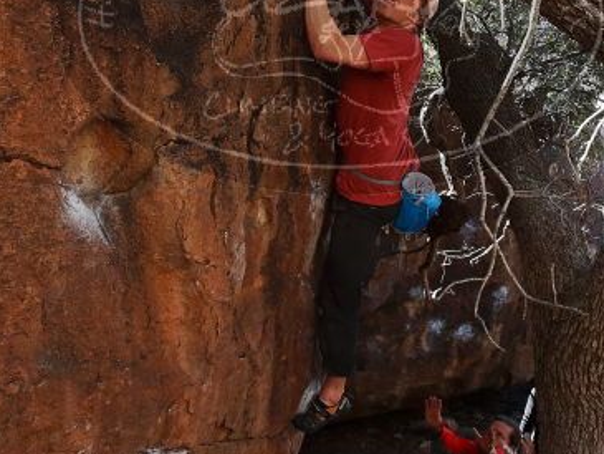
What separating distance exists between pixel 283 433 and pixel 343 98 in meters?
1.50

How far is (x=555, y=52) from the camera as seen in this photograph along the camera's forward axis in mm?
6146

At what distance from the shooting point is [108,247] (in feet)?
10.9

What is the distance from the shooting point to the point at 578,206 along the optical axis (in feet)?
16.4

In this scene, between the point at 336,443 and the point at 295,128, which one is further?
the point at 336,443

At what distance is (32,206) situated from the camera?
120 inches

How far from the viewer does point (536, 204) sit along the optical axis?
533 centimetres

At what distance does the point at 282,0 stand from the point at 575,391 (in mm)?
2698

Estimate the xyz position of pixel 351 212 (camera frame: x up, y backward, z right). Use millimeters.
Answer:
(61, -4011, 212)

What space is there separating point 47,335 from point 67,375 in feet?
0.54

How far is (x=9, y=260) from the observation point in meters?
3.02

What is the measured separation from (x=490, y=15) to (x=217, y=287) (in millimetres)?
3349

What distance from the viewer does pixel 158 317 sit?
11.5 feet

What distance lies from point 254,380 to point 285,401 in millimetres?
283

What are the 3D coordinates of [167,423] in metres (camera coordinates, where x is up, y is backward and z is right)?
(-0.73, -3.59, -0.50)

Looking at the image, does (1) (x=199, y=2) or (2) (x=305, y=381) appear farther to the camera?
(2) (x=305, y=381)

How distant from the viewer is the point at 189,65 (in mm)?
3405

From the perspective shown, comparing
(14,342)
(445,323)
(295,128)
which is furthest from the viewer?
(445,323)

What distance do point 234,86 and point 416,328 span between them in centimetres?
418

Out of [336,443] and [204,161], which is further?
[336,443]

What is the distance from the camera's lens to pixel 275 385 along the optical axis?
160 inches

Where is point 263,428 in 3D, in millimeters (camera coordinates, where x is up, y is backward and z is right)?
(-854, -4068, -159)

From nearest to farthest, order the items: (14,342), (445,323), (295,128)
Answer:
(14,342)
(295,128)
(445,323)
